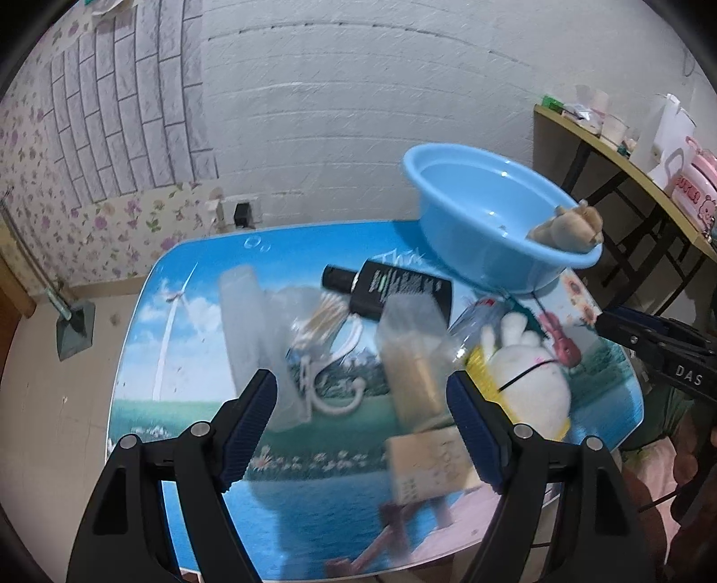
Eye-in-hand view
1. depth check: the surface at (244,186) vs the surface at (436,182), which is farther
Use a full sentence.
Seen from the camera, of the surface at (244,186) and the surface at (436,182) the further one is the surface at (244,186).
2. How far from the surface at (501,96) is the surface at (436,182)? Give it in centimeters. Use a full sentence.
From the surface at (436,182) to the surface at (501,96) it is 51.6 centimeters.
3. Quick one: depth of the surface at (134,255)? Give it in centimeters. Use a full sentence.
Seen from the camera, the surface at (134,255) lies at a depth of 76.1 centimeters.
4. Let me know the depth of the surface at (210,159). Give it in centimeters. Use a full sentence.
From where the picture was taken, the surface at (210,159) is about 58.5 centimeters away.
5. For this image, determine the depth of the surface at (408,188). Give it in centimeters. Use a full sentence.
Relative to the camera, the surface at (408,188) sits at a depth of 75.3 centimeters.
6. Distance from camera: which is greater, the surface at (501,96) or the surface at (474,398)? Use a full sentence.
In terms of distance to the camera, between the surface at (501,96) and the surface at (474,398) the larger belongs to the surface at (501,96).
